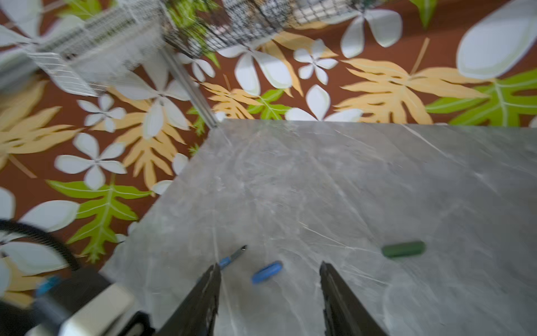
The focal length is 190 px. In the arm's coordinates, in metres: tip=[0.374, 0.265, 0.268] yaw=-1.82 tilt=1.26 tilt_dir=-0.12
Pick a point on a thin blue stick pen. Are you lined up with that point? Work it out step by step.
Thin blue stick pen: at (232, 258)
Where the gripper would land, going straight down: (334, 331)
Error right in the image: about -0.174 m
Error up in the image: about 0.117 m
Image right, in the arm's axes = (cos(yaw), sin(yaw)) = (cos(-1.82), sin(-1.82)) = (-0.247, -0.969)
Image up, in the arm's axes = (-sin(yaw), cos(yaw)) = (0.969, -0.247)
Move = error right * image right + error up * image up = -0.174 * (-0.247, -0.969) + 0.117 * (0.969, -0.247) = (0.156, 0.140) m
Goal = tip + move = (0.374, 0.265) + (0.156, 0.140) = (0.530, 0.405) m
Length of the move = sqrt(0.156^2 + 0.140^2) = 0.210 m
Lined up (within 0.02 m)? 0.210 >= 0.02, so no
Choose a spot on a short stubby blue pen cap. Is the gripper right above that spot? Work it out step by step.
Short stubby blue pen cap: at (266, 271)
Where the gripper would land, going straight down: (334, 331)
Error right in the image: about -0.097 m
Error up in the image: about 0.082 m
Image right, in the arm's axes = (cos(yaw), sin(yaw)) = (cos(-1.82), sin(-1.82)) = (-0.247, -0.969)
Image up, in the arm's axes = (-sin(yaw), cos(yaw)) = (0.969, -0.247)
Move = error right * image right + error up * image up = -0.097 * (-0.247, -0.969) + 0.082 * (0.969, -0.247) = (0.103, 0.074) m
Goal = tip + move = (0.374, 0.265) + (0.103, 0.074) = (0.477, 0.339) m
Length of the move = sqrt(0.103^2 + 0.074^2) = 0.127 m
Lined up (within 0.02 m)? 0.127 >= 0.02, so no
